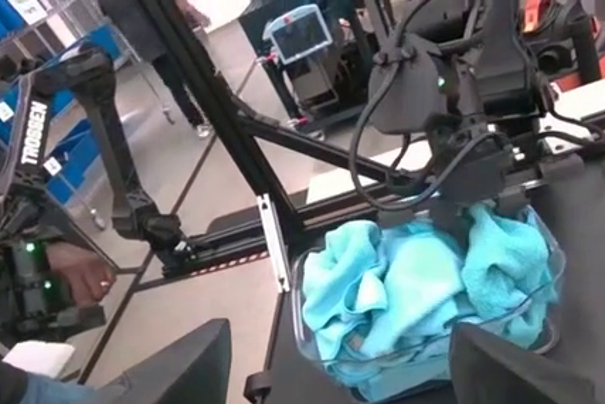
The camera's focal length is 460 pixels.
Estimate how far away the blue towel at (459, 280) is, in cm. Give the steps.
Actual size: about 23.1 cm
Endpoints: (311, 329), (548, 252)
Size in the image = sqrt((548 - 311)^2 + (329 - 252)^2) = 249 px
Depth = focal length * actual size / size in the image = 460 * 23.1 / 249 = 42.7 cm
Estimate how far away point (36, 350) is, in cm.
109.0
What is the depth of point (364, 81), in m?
2.796
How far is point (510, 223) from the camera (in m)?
0.423
